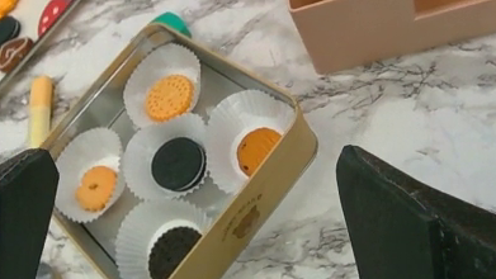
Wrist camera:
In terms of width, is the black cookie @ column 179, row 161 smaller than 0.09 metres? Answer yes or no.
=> Yes
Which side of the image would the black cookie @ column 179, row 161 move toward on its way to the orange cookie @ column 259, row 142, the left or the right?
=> Right
